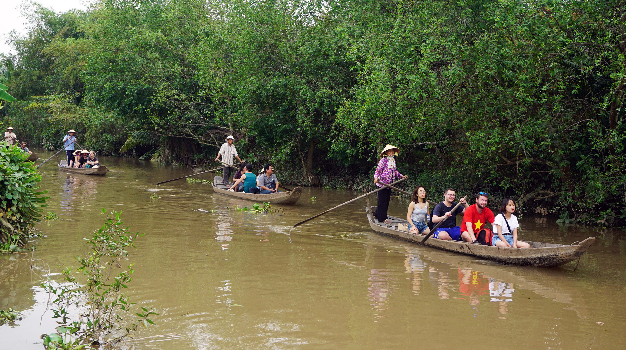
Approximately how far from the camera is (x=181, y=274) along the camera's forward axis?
5.65m

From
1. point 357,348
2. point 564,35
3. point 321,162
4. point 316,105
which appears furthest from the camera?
point 321,162

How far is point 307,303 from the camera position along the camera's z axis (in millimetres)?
4867

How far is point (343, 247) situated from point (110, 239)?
13.7ft

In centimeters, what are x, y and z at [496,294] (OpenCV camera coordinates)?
(210, 137, 539)

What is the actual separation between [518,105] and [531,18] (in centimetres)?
182

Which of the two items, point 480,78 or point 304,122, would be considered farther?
point 304,122

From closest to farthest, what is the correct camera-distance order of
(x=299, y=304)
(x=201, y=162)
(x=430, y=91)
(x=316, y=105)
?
(x=299, y=304) → (x=430, y=91) → (x=316, y=105) → (x=201, y=162)

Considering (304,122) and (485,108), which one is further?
(304,122)

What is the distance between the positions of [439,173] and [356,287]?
31.0 ft

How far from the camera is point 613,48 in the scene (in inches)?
356

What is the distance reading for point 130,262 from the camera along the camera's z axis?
5.94m

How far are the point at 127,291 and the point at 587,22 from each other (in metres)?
9.33

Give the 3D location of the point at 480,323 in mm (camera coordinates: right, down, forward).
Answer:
(1574, 1405, 4441)

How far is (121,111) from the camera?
85.5ft

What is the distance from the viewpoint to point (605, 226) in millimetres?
10734

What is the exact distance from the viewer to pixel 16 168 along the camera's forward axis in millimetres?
6434

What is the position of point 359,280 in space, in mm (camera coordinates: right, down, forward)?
(566, 1295, 5789)

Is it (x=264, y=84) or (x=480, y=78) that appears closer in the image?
(x=480, y=78)

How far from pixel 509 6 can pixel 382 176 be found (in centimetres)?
431

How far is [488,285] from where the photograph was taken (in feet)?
18.8

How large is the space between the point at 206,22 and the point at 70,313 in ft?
70.2

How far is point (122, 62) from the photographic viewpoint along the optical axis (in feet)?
80.5
